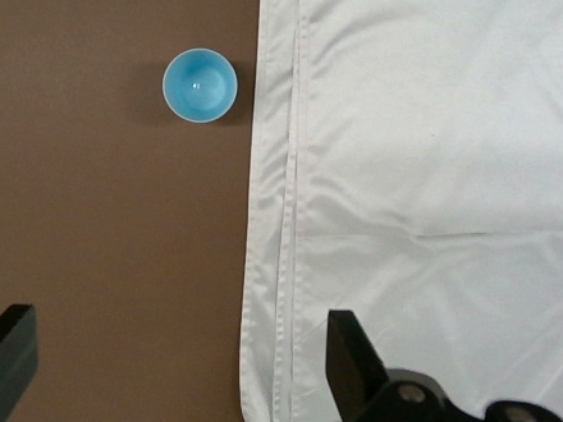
### Checking: how far is the blue cup from my camera right now?
a. 591 mm
b. 1116 mm
a. 591 mm

### vertical gripper-frame offset to the blue cup?
a. down: 96 mm
b. up: 96 mm
b. up: 96 mm

